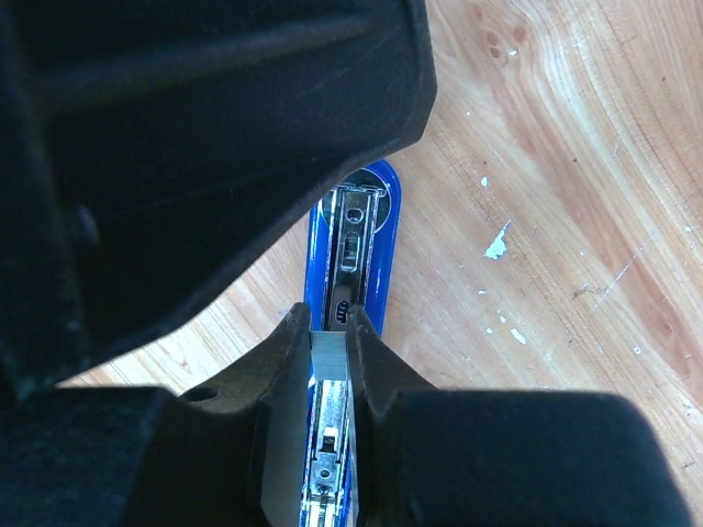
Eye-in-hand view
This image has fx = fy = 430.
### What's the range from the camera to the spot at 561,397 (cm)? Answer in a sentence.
The camera is separated from the spot at 561,397 by 3.3 cm.

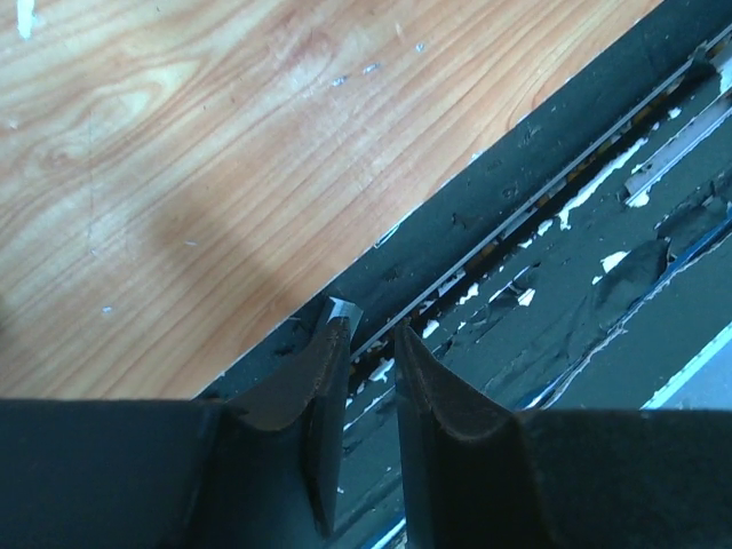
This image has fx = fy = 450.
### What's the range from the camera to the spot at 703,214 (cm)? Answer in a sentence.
The camera is separated from the spot at 703,214 by 19.5 cm.

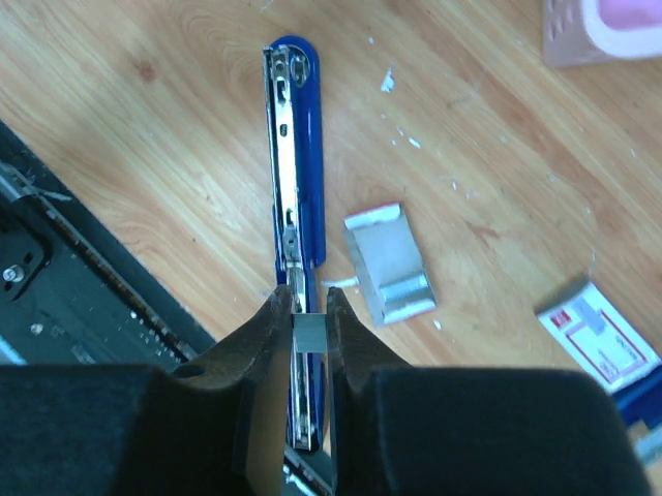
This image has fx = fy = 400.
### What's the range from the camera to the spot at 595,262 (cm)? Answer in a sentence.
The camera is separated from the spot at 595,262 by 25.5 cm.

